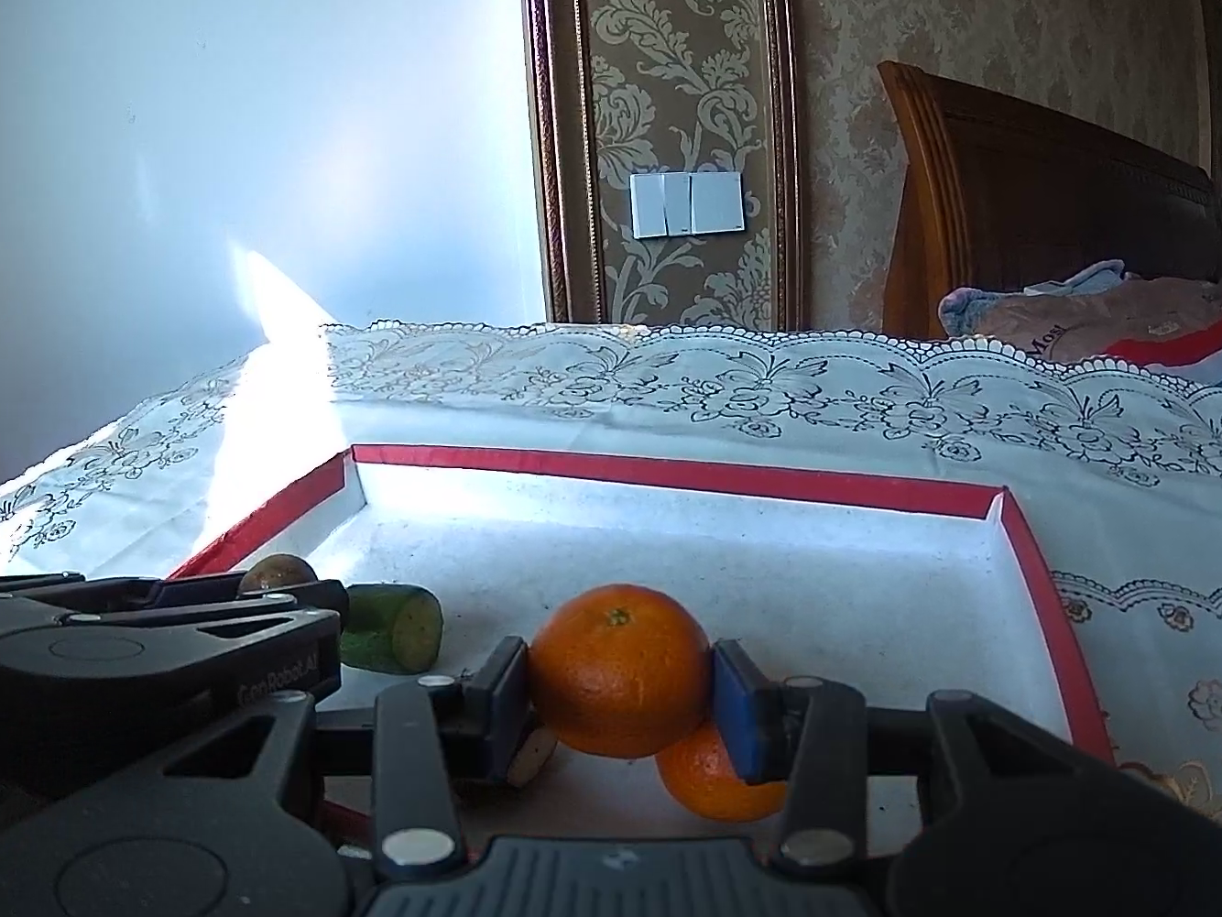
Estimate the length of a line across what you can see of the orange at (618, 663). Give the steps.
Actual size ≈ 3.6 cm
Opposite edges: (618, 584), (618, 757)
Apparent size = 757 − 584 = 173 px
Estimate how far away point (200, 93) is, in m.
0.64
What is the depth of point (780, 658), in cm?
22.5
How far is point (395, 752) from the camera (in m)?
0.07
